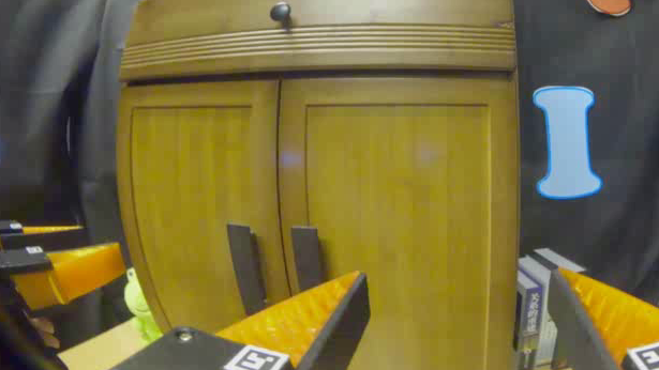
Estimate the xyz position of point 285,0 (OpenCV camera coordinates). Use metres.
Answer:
(-0.080, -0.268, 0.399)

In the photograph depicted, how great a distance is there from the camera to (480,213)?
1.225 ft

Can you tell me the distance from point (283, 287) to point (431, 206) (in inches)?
9.41

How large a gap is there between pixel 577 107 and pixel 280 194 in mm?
793

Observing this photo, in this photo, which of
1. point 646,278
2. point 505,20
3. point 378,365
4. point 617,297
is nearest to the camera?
point 617,297

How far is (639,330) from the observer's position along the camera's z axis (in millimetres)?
72

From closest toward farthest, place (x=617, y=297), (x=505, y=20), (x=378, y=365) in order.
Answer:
(x=617, y=297), (x=505, y=20), (x=378, y=365)

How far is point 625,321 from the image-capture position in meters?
0.080

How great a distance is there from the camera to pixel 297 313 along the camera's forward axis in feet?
0.431

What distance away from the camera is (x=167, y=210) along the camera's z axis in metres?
0.492

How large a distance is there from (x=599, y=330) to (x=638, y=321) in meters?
0.017

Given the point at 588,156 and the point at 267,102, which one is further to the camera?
the point at 588,156

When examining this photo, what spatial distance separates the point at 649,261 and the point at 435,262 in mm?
829

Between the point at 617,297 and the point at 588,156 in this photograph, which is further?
the point at 588,156

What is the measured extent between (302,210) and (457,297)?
0.230 metres

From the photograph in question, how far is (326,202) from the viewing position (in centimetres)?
41.9

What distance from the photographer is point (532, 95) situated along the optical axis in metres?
0.750

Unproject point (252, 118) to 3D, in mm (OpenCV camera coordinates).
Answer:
(-104, -92, 433)

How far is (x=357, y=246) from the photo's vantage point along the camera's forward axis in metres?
0.417

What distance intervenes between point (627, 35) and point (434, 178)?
88.6cm

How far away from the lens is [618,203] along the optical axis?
692 mm

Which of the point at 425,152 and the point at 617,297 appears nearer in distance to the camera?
the point at 617,297

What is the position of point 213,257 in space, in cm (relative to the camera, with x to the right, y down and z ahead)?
(-18.1, 12.4, 49.0)
